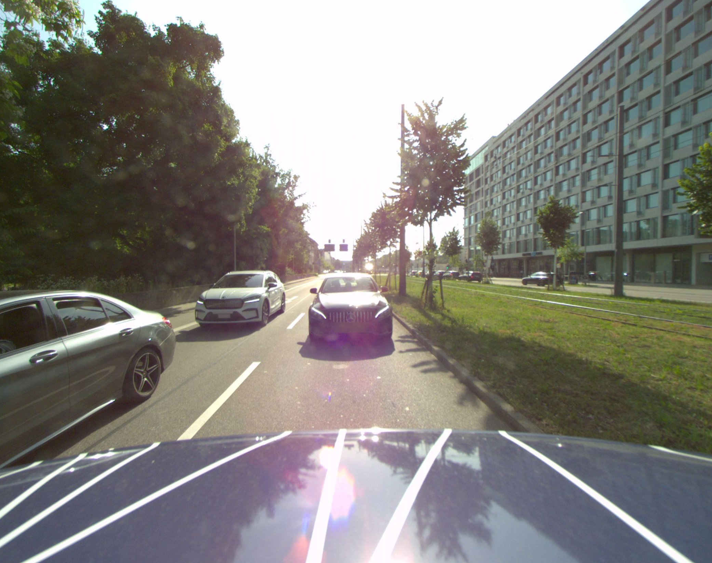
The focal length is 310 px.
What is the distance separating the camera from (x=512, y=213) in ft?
217

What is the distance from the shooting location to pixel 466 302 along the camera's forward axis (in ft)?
47.2

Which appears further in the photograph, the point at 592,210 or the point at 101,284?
the point at 592,210

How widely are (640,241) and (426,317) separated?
42.3 meters

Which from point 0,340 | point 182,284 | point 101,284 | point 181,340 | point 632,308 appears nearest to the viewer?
point 0,340

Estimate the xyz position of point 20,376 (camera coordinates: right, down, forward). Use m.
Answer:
(-2.67, 0.75, 2.36)

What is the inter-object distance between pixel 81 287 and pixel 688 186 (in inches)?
860

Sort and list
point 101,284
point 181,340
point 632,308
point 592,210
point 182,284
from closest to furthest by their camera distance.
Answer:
point 181,340
point 101,284
point 632,308
point 182,284
point 592,210

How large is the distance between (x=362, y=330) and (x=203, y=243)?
17.6m

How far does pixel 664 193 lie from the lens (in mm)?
35326

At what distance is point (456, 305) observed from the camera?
1322 centimetres

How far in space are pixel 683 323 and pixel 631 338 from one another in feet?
13.0

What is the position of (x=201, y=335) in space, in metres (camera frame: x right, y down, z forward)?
(-4.20, 1.44, 8.25)

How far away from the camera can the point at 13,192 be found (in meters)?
13.9

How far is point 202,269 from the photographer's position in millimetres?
19936

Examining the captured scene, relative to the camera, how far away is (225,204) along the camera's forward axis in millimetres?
16846

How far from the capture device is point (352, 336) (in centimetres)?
622

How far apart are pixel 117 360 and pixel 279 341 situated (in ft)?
13.6

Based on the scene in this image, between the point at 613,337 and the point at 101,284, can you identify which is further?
the point at 101,284

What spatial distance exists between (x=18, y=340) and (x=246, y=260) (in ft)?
80.2

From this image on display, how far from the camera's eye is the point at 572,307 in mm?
12686

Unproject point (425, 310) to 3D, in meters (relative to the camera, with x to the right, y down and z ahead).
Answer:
(2.33, 0.99, 10.84)

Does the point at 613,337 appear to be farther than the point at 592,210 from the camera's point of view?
No
